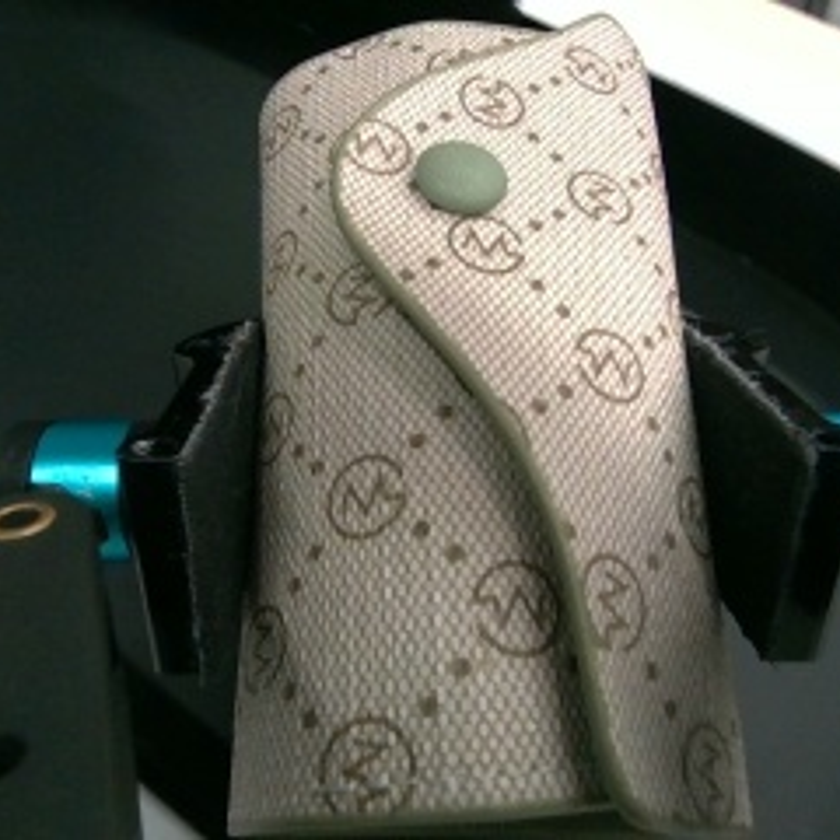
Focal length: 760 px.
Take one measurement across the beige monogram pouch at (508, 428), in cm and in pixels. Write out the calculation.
Actual size ~ 4.7 cm
Opposite edges: (266, 434), (692, 424)
Size in pixels = sqrt((692 - 266)**2 + (434 - 424)**2) = 426 px
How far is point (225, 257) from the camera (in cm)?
15.8
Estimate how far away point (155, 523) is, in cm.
7.1
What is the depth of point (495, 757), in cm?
6.8
